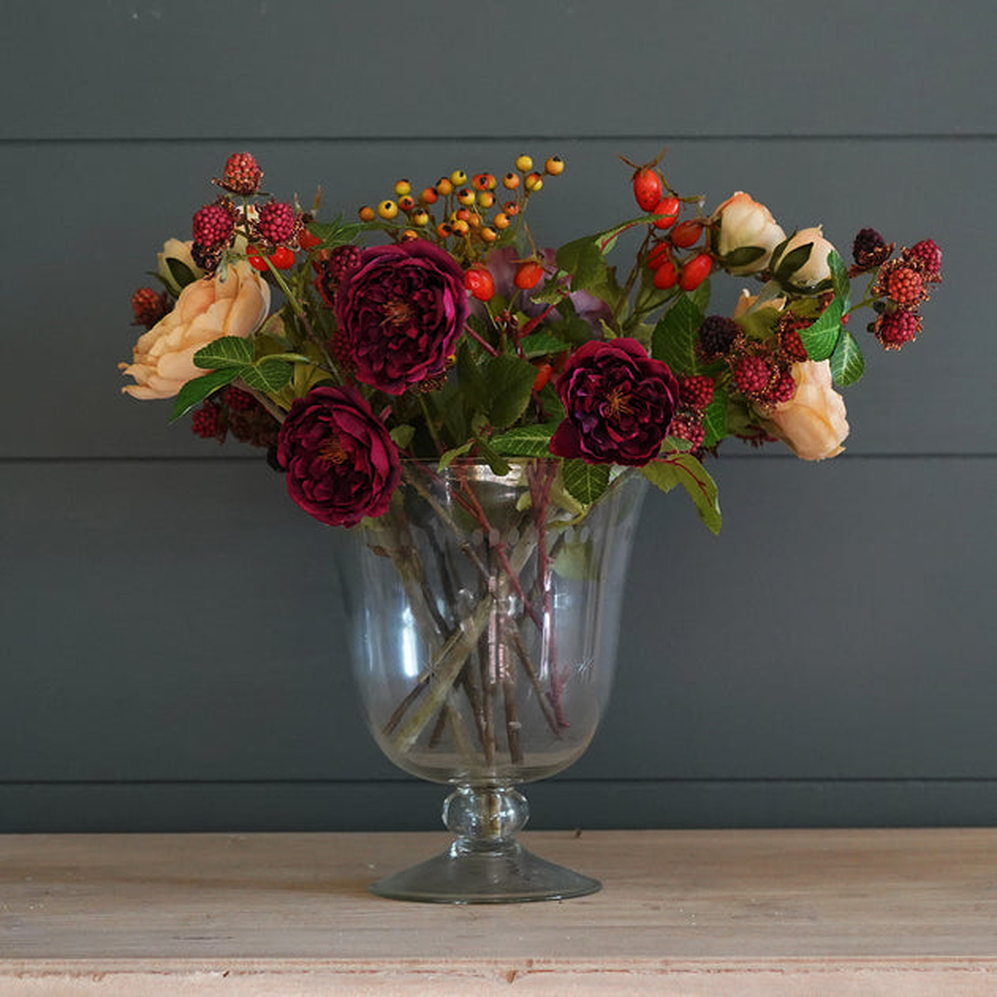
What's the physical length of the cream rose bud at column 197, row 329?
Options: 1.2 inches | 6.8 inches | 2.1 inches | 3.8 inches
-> 3.8 inches
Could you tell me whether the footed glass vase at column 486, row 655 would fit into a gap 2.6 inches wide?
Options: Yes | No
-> No
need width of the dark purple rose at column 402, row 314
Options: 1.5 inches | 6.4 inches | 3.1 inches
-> 3.1 inches
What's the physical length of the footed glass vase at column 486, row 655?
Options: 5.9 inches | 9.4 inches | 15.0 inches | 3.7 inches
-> 9.4 inches
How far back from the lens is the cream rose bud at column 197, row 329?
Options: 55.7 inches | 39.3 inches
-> 39.3 inches
